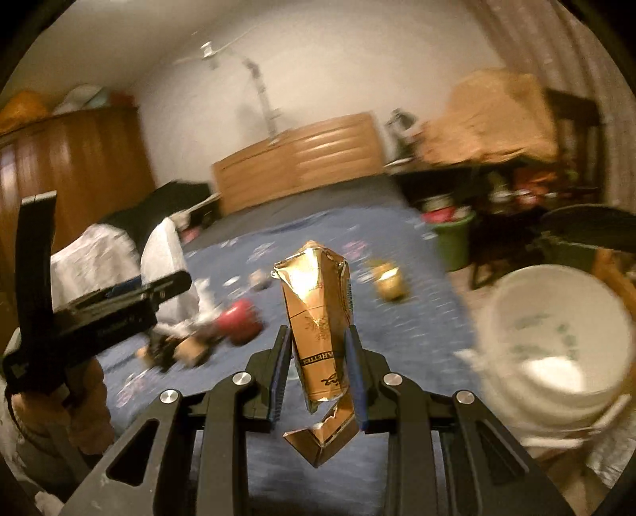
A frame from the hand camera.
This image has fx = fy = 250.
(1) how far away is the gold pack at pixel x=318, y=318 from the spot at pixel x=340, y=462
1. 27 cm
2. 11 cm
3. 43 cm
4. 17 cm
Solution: 4. 17 cm
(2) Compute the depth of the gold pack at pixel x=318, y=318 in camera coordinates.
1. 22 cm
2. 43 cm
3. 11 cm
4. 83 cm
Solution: 3. 11 cm
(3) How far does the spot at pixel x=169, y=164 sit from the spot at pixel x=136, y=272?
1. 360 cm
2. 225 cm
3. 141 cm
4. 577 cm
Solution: 3. 141 cm
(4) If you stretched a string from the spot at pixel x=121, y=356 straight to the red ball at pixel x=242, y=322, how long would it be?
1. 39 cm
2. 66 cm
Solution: 1. 39 cm
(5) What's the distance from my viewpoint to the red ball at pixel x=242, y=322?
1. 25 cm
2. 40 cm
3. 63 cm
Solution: 2. 40 cm
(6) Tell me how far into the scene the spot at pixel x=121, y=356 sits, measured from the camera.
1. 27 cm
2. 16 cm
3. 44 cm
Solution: 3. 44 cm
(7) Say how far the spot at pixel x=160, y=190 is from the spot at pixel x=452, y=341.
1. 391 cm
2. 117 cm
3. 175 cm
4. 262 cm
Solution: 4. 262 cm
